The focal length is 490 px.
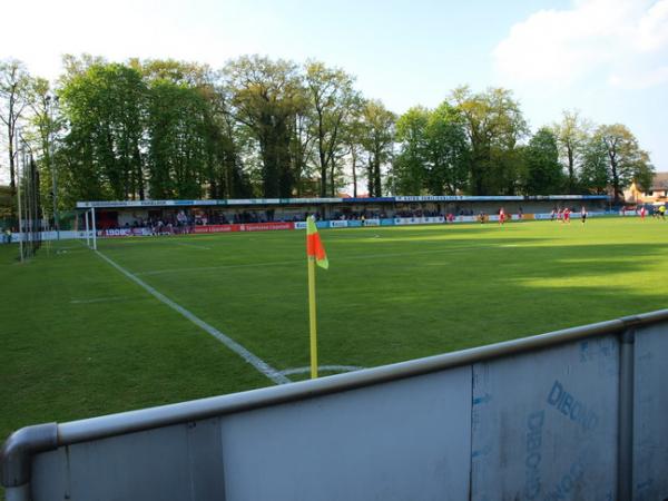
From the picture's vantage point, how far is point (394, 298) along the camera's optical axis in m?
10.2

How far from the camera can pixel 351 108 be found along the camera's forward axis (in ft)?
238

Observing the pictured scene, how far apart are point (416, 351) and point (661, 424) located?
327cm

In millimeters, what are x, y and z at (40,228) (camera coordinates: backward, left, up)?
(-36062, 21446, 1587)

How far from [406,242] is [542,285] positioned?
16624 millimetres

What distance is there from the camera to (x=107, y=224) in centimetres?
5222

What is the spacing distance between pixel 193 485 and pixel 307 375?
378 centimetres

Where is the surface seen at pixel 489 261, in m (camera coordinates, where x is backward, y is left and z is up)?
(-16.67, -5.25, -0.36)

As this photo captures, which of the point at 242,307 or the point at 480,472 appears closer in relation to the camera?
the point at 480,472

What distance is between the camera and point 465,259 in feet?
56.8

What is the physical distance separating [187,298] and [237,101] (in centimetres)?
6057

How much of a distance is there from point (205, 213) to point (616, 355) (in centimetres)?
5907

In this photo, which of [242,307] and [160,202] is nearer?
[242,307]

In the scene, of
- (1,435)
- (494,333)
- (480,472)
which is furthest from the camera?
(494,333)

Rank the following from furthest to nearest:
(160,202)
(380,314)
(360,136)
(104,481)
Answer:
1. (360,136)
2. (160,202)
3. (380,314)
4. (104,481)

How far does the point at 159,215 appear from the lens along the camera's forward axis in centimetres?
5597

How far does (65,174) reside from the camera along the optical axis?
5356 cm

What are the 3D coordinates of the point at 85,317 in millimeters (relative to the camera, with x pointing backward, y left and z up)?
(-9266, 4674, -1265)

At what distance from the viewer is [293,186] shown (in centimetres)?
7244

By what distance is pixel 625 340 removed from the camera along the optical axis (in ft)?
9.76

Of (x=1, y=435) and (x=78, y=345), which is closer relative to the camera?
(x=1, y=435)

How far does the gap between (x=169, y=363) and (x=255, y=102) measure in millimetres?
64150

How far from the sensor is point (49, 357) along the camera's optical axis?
21.9 feet
